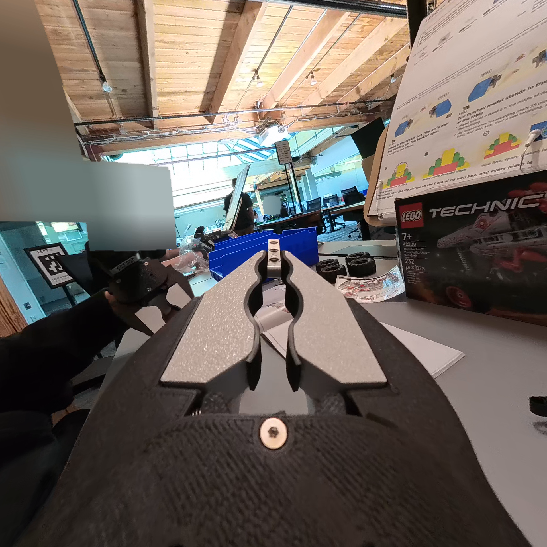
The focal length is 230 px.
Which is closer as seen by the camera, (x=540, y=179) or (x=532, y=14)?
(x=540, y=179)

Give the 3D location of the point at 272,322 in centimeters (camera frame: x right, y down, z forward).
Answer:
(-0.1, 7.5, 34.8)

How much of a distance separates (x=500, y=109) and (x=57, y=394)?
2.467 feet

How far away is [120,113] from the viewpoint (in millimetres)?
4257

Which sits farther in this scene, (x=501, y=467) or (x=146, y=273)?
(x=146, y=273)

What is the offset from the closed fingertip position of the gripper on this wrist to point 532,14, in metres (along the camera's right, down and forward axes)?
(0.349, -0.335, 0.156)

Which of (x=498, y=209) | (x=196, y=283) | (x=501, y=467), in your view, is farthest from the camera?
(x=196, y=283)

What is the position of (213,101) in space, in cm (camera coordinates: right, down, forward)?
(-122.0, -351.4, 469.0)

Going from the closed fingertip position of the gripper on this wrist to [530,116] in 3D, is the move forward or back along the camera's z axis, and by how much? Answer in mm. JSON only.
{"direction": "forward", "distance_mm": 141}

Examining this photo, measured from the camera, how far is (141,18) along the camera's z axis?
254.0 cm

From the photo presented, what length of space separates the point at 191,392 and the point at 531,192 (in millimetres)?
291

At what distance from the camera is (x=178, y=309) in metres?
0.312

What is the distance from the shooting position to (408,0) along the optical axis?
0.660 metres

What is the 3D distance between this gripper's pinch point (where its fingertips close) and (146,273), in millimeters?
244

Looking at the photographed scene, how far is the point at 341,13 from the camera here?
3116mm

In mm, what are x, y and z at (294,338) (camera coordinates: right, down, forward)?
(7, 22, 76)

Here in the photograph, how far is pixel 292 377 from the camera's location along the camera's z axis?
7.7 centimetres

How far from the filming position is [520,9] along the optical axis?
324 millimetres

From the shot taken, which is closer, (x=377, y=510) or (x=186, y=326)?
(x=377, y=510)

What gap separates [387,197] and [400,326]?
310 mm

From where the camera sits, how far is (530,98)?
0.295m

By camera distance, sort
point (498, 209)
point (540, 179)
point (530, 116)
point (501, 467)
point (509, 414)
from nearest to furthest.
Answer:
point (501, 467) < point (509, 414) < point (540, 179) < point (498, 209) < point (530, 116)

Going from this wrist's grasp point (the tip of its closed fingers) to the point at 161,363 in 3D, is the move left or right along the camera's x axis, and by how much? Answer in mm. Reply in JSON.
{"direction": "left", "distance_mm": 33}

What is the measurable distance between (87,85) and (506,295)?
5.222 m

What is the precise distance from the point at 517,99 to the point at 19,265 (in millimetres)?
6224

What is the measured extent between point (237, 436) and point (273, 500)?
0.041ft

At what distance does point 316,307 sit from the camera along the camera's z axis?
0.293ft
